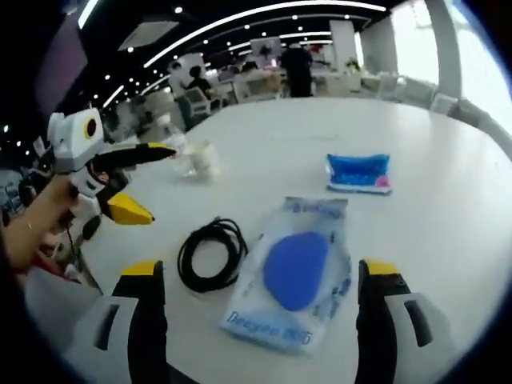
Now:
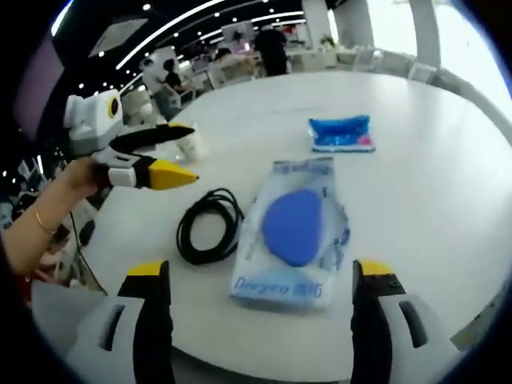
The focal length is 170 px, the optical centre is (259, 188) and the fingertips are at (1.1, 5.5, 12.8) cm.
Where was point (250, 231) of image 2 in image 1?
[250, 269]
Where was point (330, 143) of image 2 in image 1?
[347, 182]
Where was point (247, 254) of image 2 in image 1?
[244, 291]
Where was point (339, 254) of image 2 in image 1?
[335, 304]
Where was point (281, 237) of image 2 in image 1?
[280, 279]
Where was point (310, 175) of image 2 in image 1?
[320, 217]
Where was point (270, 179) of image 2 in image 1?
[279, 216]
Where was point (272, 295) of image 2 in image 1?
[262, 335]
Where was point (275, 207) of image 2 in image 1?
[280, 247]
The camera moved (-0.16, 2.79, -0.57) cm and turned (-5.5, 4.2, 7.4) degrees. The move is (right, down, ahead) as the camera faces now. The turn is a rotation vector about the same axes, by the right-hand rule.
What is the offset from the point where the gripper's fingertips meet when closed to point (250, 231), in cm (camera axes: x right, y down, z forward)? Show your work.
Same point in image 1: (250, 269)
Lens distortion: too large to triangulate
Estimated depth ≈ 20.8 cm
Right of the camera ≈ -1.2 cm
Down from the camera ≈ 5.4 cm
From the fingertips = (right, down, depth) - fingertips = (-1.2, 5.4, 20.8) - (1.1, 5.5, 12.8) = (-2.3, -0.1, 8.0) cm
Would closing now pinch that exact spot? no
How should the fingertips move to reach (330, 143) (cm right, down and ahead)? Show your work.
Same point in image 1: (347, 182)
Lens distortion: too large to triangulate
Estimated depth ≈ 29.4 cm
Right of the camera ≈ 13.5 cm
Down from the camera ≈ -8.6 cm
From the fingertips = (right, down, depth) - fingertips = (13.5, -8.6, 29.4) - (1.1, 5.5, 12.8) = (12.4, -14.1, 16.6) cm
Would closing now pinch that exact spot? no
